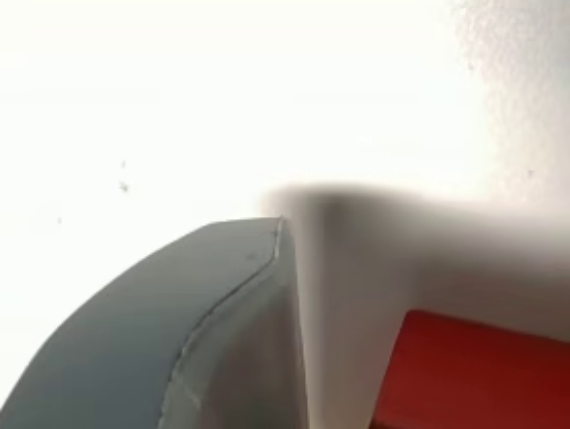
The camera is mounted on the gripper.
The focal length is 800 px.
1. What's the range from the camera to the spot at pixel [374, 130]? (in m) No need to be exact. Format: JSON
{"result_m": 0.15}
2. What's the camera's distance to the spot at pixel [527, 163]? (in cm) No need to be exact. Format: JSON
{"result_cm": 15}
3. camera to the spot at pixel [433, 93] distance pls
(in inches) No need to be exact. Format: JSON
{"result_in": 6}
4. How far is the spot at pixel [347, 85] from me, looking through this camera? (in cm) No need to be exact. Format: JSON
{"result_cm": 15}
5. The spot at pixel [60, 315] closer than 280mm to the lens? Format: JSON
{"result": true}
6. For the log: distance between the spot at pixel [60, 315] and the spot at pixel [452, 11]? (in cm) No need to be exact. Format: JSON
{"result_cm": 11}
